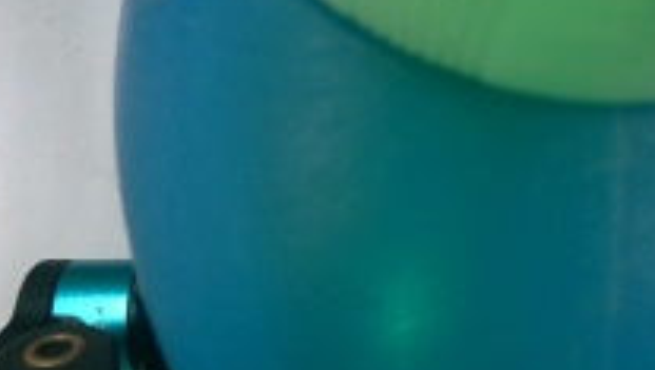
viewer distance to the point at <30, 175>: 26.6 cm.
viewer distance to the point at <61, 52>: 29.1 cm.
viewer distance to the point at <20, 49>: 29.0 cm.
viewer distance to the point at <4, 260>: 25.1 cm.
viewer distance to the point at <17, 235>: 25.5 cm.
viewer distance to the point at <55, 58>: 28.9 cm.
